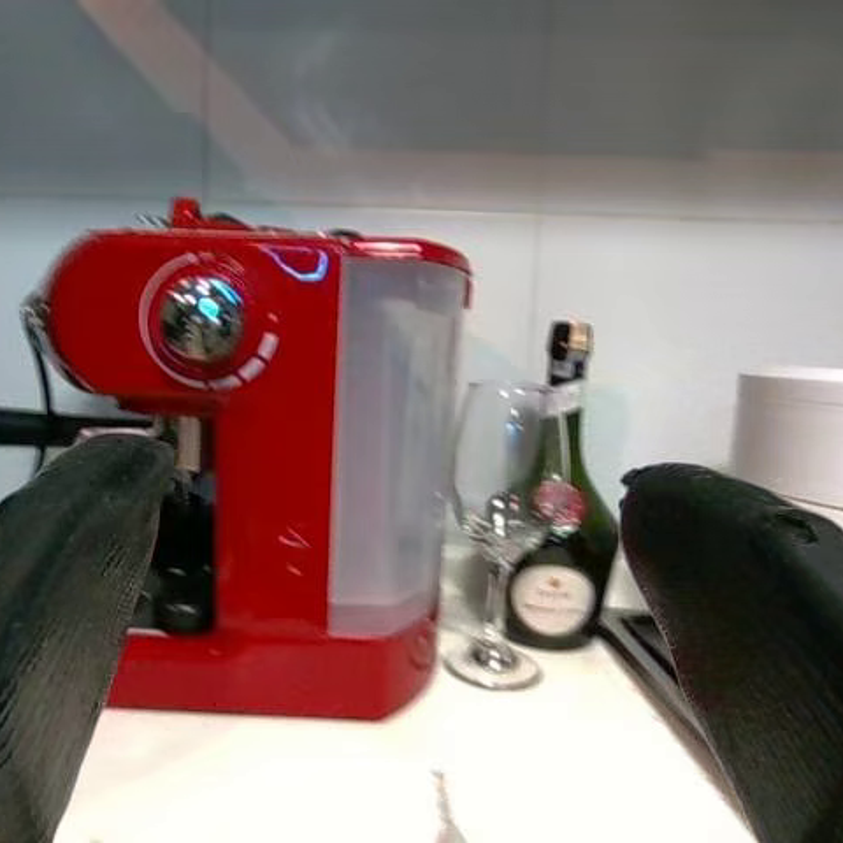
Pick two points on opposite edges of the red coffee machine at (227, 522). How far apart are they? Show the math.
Physical span ≈ 26.8 cm
Edge pixels: (210, 709), (255, 229)
Span in the image = √((255 - 210)² + (709 - 229)²) = 482 px
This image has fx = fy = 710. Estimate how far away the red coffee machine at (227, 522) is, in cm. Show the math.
Distance = focal length · physical span / span in the image = 710 · 26.8 / 482 = 39.5 cm
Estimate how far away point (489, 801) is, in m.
0.33
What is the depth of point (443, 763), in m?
0.36
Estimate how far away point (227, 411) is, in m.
0.39
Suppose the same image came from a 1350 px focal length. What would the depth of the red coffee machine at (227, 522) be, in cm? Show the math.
Distance = focal length · physical span / span in the image = 1350 · 26.8 / 482 = 75.1 cm
